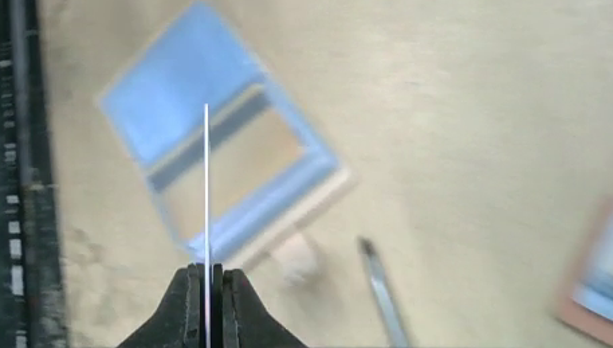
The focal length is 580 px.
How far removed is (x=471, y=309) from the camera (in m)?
0.28

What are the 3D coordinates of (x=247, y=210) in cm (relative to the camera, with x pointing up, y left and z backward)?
(-1.9, 3.2, -31.2)

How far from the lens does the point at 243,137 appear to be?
12.74 inches

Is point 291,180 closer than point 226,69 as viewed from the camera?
Yes

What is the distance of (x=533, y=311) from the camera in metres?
0.27

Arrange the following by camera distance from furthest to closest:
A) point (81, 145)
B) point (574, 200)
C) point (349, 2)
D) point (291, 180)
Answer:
point (81, 145)
point (349, 2)
point (291, 180)
point (574, 200)

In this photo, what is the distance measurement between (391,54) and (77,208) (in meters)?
0.22

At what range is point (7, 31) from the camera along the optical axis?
420 mm

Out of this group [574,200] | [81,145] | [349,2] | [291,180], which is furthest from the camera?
[81,145]

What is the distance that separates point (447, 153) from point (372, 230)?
53 mm

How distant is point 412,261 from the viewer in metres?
0.29

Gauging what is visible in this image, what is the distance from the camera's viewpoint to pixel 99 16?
0.40 m

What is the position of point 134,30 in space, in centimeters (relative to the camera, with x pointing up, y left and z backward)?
(9.8, 11.7, -38.3)

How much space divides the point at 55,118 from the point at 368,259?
0.24 metres

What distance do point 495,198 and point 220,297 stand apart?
0.21 metres

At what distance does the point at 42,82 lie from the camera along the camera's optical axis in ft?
1.31

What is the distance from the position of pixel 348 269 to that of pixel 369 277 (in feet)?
0.04

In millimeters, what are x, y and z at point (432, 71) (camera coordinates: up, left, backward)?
(53, -64, -312)

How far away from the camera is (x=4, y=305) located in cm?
36.2

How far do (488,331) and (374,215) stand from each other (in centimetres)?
7.3

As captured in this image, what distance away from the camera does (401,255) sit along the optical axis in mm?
297

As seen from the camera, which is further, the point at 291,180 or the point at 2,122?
the point at 2,122

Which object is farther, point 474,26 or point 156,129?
point 156,129
